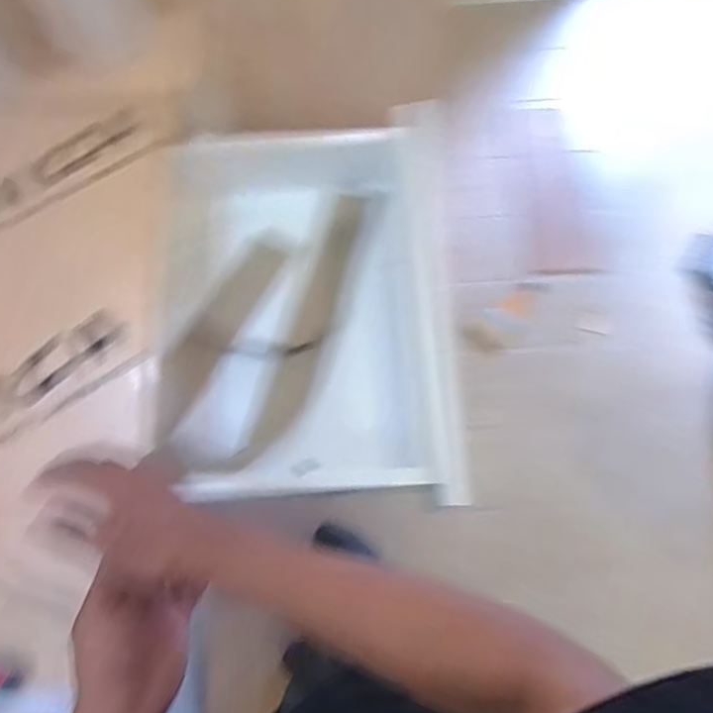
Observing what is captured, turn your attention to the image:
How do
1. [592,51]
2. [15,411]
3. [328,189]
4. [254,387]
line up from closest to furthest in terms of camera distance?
[15,411], [254,387], [328,189], [592,51]

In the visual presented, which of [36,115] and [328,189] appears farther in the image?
[328,189]

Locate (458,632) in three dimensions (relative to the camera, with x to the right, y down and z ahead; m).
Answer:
(0.060, 0.163, 0.350)

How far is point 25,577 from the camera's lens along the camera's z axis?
59.6cm

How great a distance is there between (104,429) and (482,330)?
1110 mm

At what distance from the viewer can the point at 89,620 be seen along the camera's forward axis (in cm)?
42.3

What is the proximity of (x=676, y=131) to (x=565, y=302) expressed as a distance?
45.31 inches

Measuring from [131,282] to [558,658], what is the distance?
0.616 m

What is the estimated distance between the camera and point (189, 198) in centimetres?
79.5

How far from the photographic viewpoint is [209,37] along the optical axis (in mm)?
817

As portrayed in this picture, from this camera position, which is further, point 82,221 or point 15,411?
point 82,221

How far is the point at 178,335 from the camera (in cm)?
81.5

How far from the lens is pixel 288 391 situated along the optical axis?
840 millimetres

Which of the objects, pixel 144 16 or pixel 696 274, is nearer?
pixel 144 16

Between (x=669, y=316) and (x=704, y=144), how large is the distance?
3.414 feet

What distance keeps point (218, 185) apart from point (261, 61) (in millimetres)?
212

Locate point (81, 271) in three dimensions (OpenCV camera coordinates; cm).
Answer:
(-35.1, -10.8, 72.5)

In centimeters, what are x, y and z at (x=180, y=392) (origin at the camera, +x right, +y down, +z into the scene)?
(-24.7, 5.0, 80.6)

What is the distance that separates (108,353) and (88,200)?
22.0 cm

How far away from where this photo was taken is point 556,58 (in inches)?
85.55

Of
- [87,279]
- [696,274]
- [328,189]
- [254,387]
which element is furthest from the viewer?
[696,274]

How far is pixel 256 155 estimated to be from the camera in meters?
0.865

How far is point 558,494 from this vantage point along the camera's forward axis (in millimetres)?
1446
